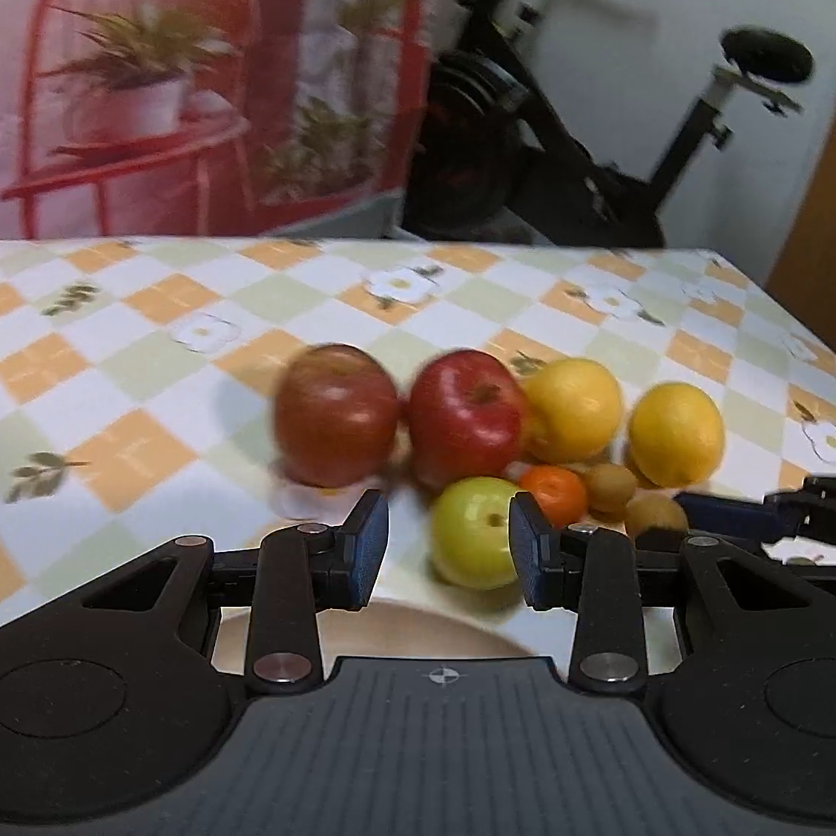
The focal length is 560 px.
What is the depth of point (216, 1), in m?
0.66
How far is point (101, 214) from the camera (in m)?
0.70
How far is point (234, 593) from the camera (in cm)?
9.1
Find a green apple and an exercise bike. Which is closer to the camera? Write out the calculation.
Green apple: at (470, 515), depth ~ 20.9 cm
Exercise bike: at (475, 164), depth ~ 129.7 cm
Depths: 20.9 < 129.7
Closer to the camera: green apple
